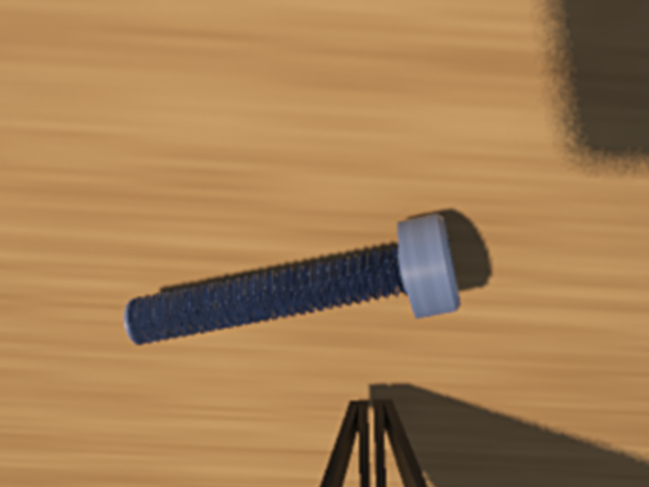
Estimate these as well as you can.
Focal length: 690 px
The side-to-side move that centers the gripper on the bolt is 0.9 centimetres to the left.
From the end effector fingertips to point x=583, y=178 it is 5.6 centimetres.
